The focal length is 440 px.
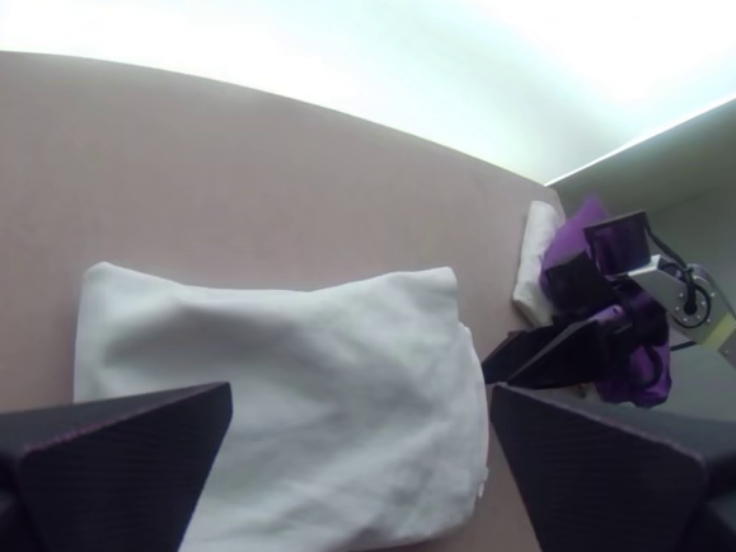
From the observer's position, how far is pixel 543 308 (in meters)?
0.536

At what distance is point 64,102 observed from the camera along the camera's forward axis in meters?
0.234

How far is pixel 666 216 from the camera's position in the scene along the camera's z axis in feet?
5.246

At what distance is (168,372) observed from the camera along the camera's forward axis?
230 millimetres

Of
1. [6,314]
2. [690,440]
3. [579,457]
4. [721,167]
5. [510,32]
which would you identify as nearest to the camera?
[690,440]

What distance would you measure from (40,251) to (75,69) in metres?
0.147

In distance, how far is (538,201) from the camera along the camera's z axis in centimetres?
64.5

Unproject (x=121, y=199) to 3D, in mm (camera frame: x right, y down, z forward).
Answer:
(-159, -50, 249)

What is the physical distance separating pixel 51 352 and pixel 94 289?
4.5cm

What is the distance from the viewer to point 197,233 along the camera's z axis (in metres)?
0.280

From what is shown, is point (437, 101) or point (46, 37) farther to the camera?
point (437, 101)

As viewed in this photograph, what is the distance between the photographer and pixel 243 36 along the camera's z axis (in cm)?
42.2

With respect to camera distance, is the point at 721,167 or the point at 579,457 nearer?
the point at 579,457

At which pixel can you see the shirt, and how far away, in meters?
[328, 405], 0.282 meters

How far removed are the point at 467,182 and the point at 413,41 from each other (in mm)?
200

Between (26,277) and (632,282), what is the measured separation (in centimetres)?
48.8

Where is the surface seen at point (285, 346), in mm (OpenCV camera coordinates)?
(-54, 46, 280)

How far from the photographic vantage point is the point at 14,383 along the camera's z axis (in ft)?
0.565
